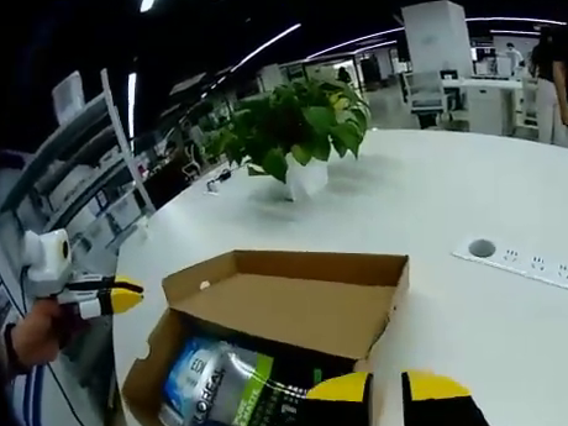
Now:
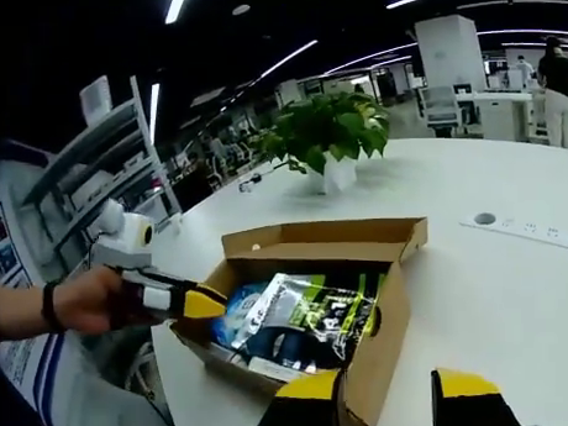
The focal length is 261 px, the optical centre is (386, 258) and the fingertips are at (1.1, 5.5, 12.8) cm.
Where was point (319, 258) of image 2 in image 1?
[272, 328]
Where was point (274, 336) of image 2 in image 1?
out of view
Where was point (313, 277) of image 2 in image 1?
[260, 359]
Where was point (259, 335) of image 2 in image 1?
out of view
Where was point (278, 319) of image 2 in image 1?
[223, 412]
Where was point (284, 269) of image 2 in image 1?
[234, 336]
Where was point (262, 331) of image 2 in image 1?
[208, 424]
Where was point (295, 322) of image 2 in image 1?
[241, 424]
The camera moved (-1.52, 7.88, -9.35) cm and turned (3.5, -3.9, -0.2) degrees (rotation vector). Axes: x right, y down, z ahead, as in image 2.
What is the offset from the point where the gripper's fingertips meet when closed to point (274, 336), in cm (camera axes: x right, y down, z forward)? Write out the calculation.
Match in image 1: out of view, so can't triangulate
Depth ≈ 24.1 cm
Right of the camera ≈ -11.4 cm
Down from the camera ≈ 8.0 cm
Offset = (right, down, depth) − fingertips = (-11.4, 8.0, 24.1) − (1.1, 5.5, 12.8) = (-12.5, 2.5, 11.3) cm
If I closed now, would that point be between the fingertips? no
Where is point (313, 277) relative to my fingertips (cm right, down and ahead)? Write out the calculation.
Match in image 1: (260, 359)
Lens distortion: too large to triangulate
Depth ≈ 30.0 cm
Right of the camera ≈ -8.7 cm
Down from the camera ≈ 2.3 cm
Offset = (right, down, depth) − fingertips = (-8.7, 2.3, 30.0) − (1.1, 5.5, 12.8) = (-9.8, -3.2, 17.2) cm
If I closed now, would that point be between the fingertips? no
